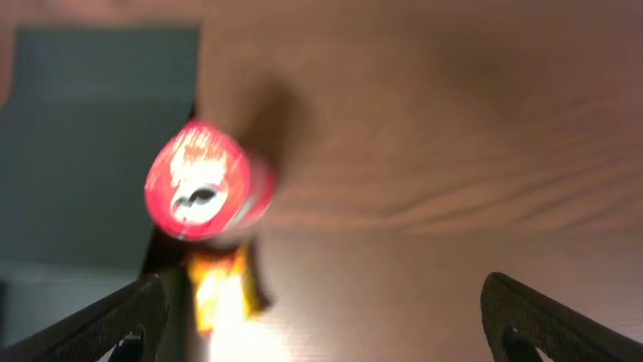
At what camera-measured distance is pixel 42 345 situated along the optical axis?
2.37 inches

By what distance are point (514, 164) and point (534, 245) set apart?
0.08m

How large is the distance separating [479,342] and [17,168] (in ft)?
1.48

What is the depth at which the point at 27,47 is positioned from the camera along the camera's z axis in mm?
341

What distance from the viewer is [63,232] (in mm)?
254

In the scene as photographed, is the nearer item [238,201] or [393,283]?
[238,201]

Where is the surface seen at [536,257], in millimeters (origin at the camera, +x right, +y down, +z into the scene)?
(203, 73, 302)

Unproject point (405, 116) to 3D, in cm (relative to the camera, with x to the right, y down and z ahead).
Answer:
(8.4, -6.1, 31.6)

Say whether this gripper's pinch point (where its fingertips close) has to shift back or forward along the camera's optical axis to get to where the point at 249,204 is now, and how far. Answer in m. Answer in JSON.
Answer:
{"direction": "forward", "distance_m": 0.151}

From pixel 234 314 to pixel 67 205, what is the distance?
16.8cm

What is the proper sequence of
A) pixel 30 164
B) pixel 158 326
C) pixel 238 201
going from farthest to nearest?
pixel 30 164 → pixel 238 201 → pixel 158 326

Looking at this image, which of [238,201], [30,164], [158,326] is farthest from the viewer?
[30,164]

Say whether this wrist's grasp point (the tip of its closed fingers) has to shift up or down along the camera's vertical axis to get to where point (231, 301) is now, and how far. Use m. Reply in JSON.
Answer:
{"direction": "down", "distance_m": 0.074}

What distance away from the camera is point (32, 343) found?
6.1 centimetres

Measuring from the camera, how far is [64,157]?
294 millimetres

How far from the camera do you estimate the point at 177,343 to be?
0.967ft

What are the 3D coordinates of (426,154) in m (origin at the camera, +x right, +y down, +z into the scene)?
(0.104, -0.024, 0.313)

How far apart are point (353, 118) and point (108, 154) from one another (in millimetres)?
228

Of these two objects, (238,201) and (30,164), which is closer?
(238,201)

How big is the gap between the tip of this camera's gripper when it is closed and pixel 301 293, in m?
0.23

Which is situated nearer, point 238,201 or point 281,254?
point 238,201

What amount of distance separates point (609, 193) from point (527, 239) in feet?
0.29

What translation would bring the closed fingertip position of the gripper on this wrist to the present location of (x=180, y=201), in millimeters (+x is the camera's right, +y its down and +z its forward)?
(-97, -19, 134)

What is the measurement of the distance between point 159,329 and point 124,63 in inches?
12.96

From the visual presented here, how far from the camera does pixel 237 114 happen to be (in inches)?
12.81

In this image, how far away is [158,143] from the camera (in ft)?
0.96

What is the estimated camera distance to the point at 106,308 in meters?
0.07
